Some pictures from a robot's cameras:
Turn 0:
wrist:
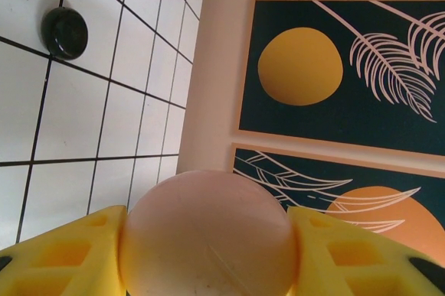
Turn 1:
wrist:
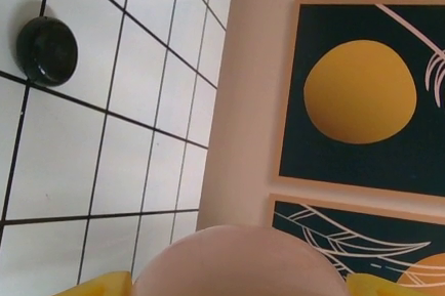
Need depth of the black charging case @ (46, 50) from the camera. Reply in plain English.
Looking through the camera, the black charging case @ (46, 50) is about 10.9 in away.
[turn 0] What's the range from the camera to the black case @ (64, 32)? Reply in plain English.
Seen from the camera, the black case @ (64, 32) lies at a depth of 10.8 in.
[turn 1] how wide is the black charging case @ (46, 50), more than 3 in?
no
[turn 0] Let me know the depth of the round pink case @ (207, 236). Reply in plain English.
From the lens, the round pink case @ (207, 236) is about 2.9 in away.
